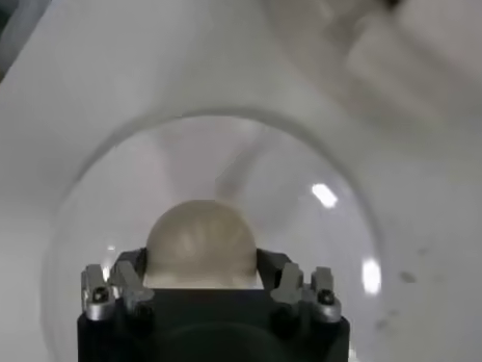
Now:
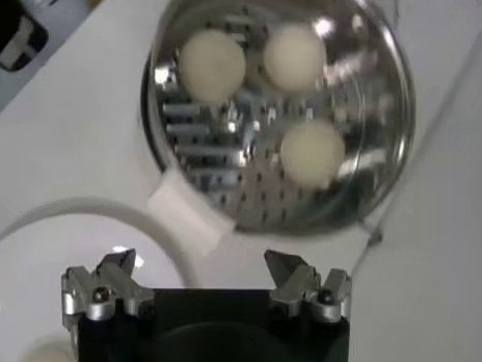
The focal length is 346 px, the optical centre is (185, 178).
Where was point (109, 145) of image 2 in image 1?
[224, 14]
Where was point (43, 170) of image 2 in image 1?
[135, 62]
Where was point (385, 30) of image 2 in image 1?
out of view
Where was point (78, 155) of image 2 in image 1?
[182, 35]
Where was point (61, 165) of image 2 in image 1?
[160, 53]
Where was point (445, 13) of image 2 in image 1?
out of view
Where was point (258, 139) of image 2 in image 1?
out of view
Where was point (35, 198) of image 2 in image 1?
[131, 104]
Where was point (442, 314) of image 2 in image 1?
out of view
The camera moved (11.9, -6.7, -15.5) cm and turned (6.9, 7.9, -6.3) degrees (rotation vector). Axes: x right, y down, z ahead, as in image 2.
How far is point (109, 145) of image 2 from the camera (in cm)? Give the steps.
In image 1: (224, 14)
Lens distortion: small
Without the rotation = (224, 14) rotated by (-6.9, -7.9, 6.3) degrees = (190, 66)
Disparity in x = 190 - 109 = 81 px
Pixels from centre = 190 - 185 = 5 px
Depth = (focal length * move right - pixels from centre * move ahead) / disparity = (346 * 11.9 - 5 * (-15.5)) / 81 = (4117.4 - (-77.5)) / 81 = 4194.9 / 81 = 51.8 cm
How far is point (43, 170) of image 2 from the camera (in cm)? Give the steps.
In image 1: (135, 62)
Lens distortion: small
Without the rotation = (135, 62) rotated by (-6.9, -7.9, 6.3) degrees = (98, 97)
Disparity in y = 97 - 170 = -73 px
Pixels from centre = 97 - 178 = -81 px
Depth = (focal length * move down - pixels from centre * move ahead) / disparity = (346 * (-6.7) - (-81) * (-15.5)) / (-73) = (-2318.2 - 1255.5) / (-73) = -3573.7 / (-73) = 49.0 cm
